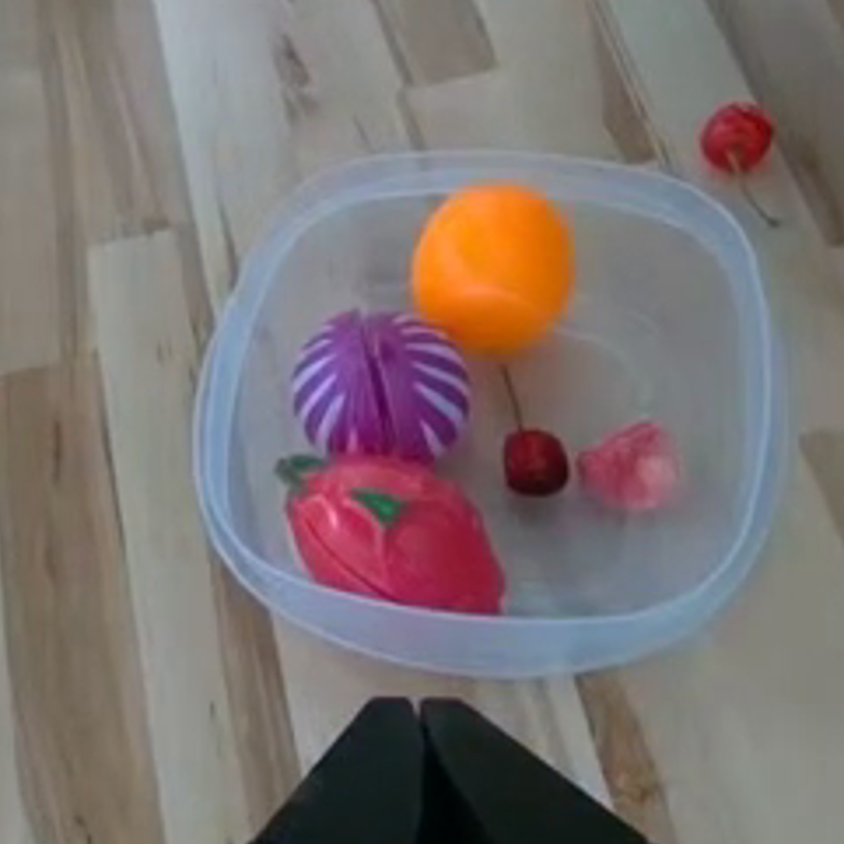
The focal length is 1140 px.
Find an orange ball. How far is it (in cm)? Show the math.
Position in the image: (499, 232)
Edges: (493, 187), (493, 355)
Apparent size = 355 - 187 = 168 px
True size ≈ 5.3 cm
Depth = focal length · true size / apparent size = 1140 · 5.3 / 168 = 36.0 cm
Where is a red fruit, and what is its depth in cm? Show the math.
Position in the image: (386, 530)
Edges: (289, 519), (487, 543)
Apparent size = √((487 - 289)² + (543 - 519)²) = 199 px
True size ≈ 6.0 cm
Depth = focal length · true size / apparent size = 1140 · 6.0 / 199 = 34.4 cm
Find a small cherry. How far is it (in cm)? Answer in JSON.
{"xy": [737, 131], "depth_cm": 40.7}
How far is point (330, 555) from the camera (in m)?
0.339
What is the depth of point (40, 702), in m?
0.363
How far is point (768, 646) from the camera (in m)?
0.345
